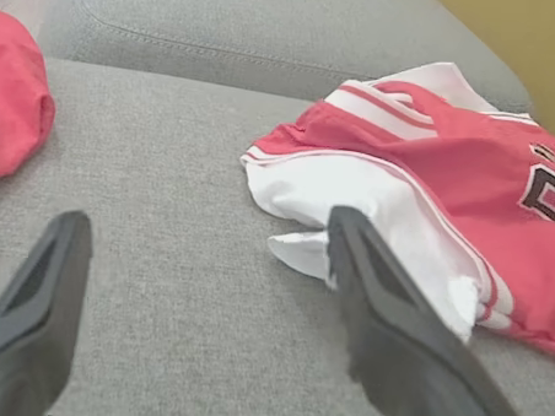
**Question:** I'd like the distance from the camera to the spot at [58, 156]. Round it.
**Answer:** about 28 centimetres

**Question:** Is the spot at [521, 176] further away from the camera than the spot at [305, 271]?
**Answer:** yep

**Question:** Please report the distance between the lens and the spot at [149, 75]. Round it.
**Answer:** about 40 centimetres

**Question:** distance from camera to the spot at [231, 241]? Round it.
**Answer:** about 27 centimetres

**Question:** Tell me the distance from the viewpoint to the spot at [166, 101]. Round it.
**Answer:** about 37 centimetres

